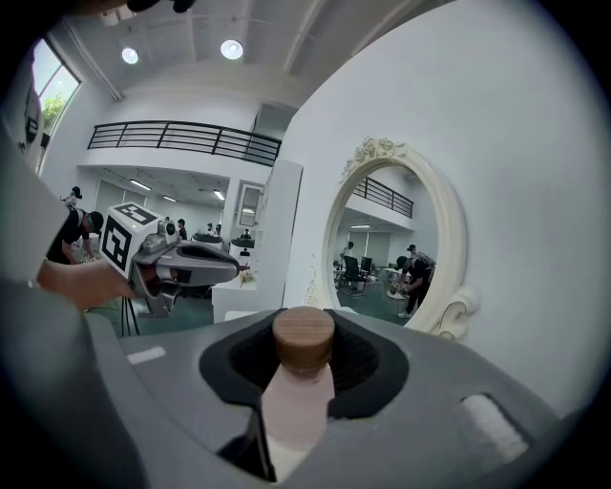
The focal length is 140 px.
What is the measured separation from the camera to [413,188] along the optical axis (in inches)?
12.06

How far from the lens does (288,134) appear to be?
2.352 metres

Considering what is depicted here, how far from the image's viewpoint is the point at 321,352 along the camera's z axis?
2.77 inches

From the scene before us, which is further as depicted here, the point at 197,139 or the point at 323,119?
the point at 197,139

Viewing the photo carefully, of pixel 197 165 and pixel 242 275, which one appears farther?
pixel 197 165

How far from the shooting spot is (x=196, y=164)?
2425 millimetres

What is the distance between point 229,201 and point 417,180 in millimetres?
3179

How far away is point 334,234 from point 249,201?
1678 mm

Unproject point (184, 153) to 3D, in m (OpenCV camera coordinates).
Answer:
(-2.662, -1.947, 2.292)

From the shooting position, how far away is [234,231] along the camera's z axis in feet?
9.325

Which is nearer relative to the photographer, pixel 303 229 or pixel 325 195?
pixel 325 195

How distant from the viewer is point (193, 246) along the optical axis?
0.187 m

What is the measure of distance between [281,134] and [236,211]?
249.8 centimetres

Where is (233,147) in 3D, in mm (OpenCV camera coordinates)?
(-1678, -2176, 2760)

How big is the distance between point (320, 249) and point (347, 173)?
0.343 meters

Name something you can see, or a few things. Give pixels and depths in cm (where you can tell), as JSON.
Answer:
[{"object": "round wooden cap", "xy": [304, 339], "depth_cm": 6.9}, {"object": "small container", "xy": [298, 392]}]

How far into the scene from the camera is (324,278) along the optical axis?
2.023 feet

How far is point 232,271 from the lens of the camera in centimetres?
17.8
